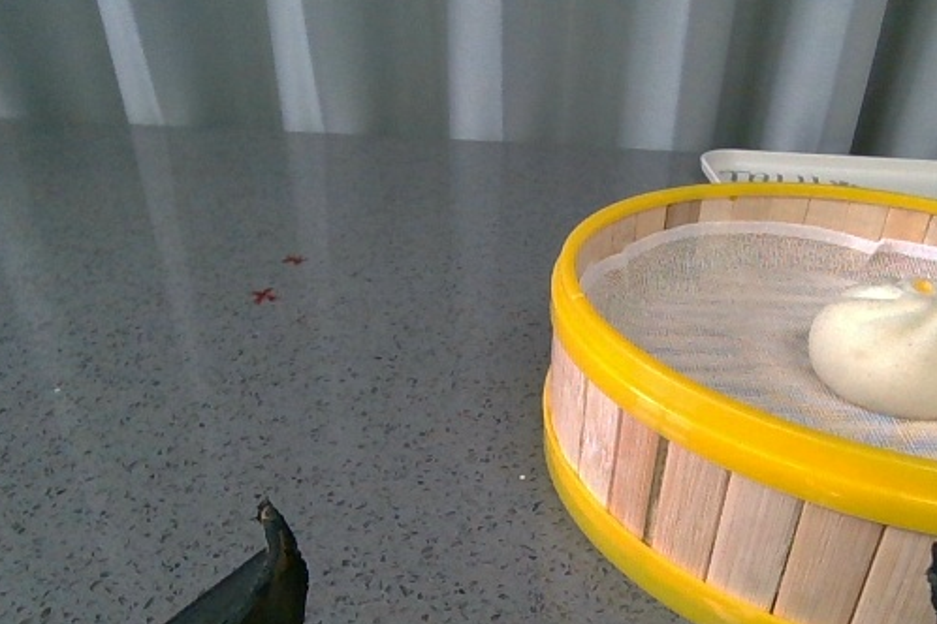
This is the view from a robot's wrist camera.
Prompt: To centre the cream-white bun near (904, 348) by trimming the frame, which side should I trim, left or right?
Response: left

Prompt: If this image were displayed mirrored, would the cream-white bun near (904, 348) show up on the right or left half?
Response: left

